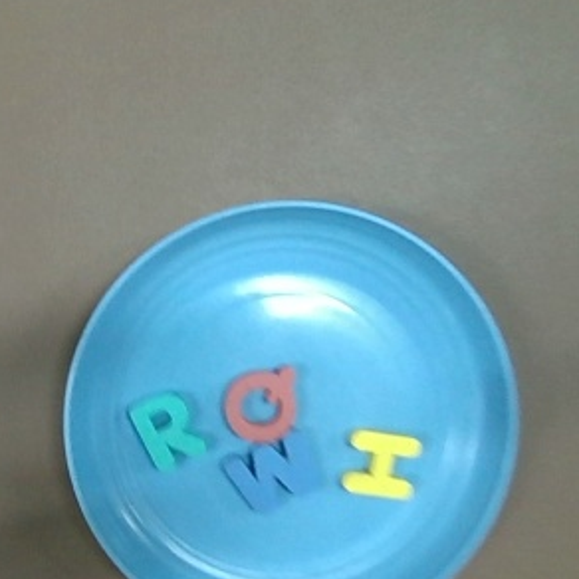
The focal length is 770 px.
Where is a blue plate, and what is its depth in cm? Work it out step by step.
Position in the image: (290, 403)
Edge pixels: (66, 421), (516, 421)
Span in the image = 516 − 66 = 450 px
Real span ≈ 19.6 cm
Distance = focal length × real span / span in the image = 770 × 19.6 / 450 = 33.5 cm
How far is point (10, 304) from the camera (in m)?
0.355
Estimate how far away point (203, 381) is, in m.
0.351
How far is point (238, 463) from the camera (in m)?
0.352
